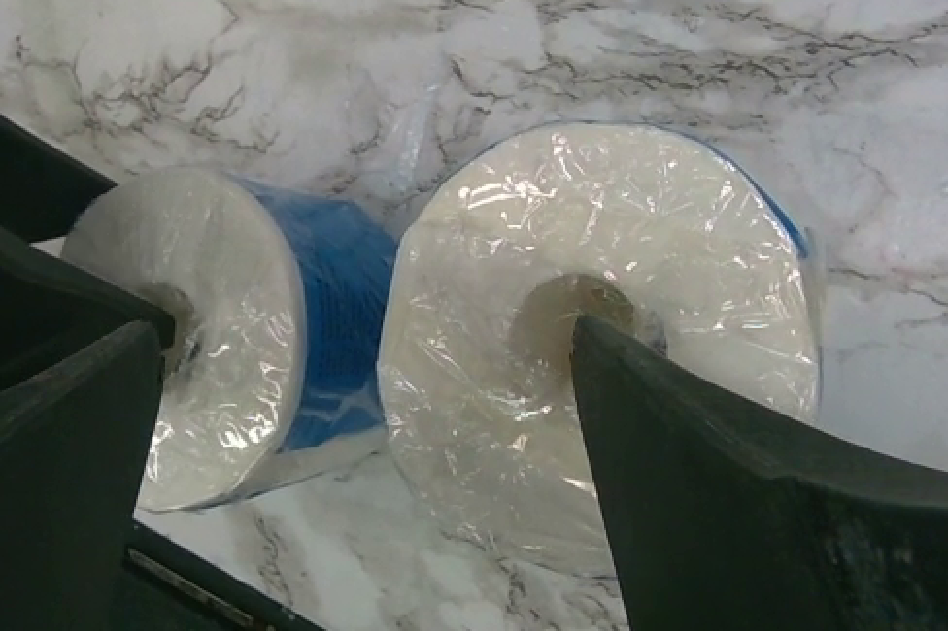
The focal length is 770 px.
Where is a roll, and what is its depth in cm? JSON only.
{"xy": [632, 226], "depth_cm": 17.9}
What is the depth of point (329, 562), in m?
0.325
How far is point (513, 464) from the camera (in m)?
0.187
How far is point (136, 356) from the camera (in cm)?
13.5
